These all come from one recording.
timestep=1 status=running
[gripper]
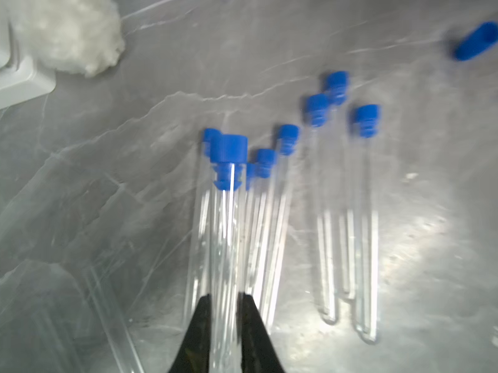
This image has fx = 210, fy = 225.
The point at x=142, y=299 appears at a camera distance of 17.8 centimetres.
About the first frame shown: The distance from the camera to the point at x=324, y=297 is 16.5 centimetres.
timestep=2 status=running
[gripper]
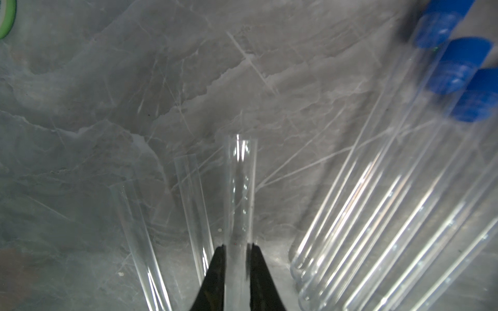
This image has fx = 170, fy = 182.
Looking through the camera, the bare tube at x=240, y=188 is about 12.0 centimetres away.
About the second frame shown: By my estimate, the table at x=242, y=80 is 11.3 centimetres from the camera.
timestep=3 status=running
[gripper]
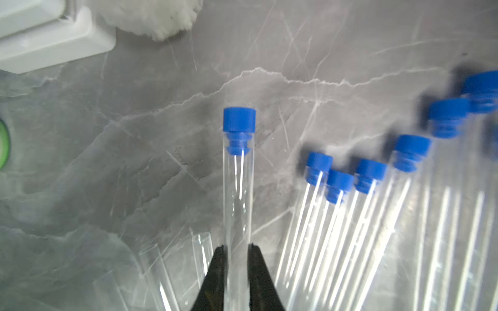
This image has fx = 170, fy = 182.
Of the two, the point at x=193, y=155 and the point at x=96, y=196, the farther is the point at x=96, y=196.
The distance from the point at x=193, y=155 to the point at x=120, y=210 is 9.0 centimetres.
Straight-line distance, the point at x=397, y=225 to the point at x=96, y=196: 25.3 centimetres.
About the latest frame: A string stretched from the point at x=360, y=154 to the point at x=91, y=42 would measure 22.8 centimetres.
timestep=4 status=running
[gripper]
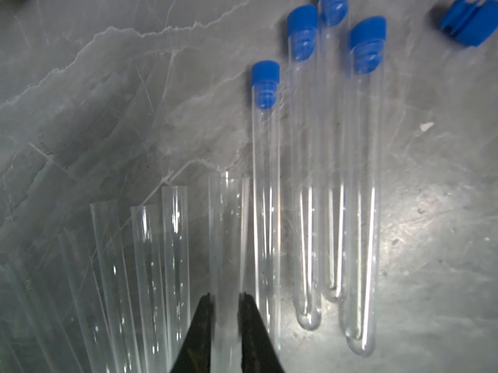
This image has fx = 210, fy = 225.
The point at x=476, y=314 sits 11.6 centimetres from the camera.
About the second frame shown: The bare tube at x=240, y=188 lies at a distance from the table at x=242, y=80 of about 6.7 centimetres.
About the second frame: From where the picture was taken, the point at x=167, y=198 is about 13.4 centimetres away.
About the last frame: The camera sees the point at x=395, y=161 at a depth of 11.8 centimetres.
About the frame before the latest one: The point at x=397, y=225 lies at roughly 11.7 centimetres from the camera.
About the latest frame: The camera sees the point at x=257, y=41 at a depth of 12.5 centimetres.
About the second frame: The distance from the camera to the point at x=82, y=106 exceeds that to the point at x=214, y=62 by 2.9 centimetres.
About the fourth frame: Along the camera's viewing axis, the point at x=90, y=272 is 14.2 centimetres out.
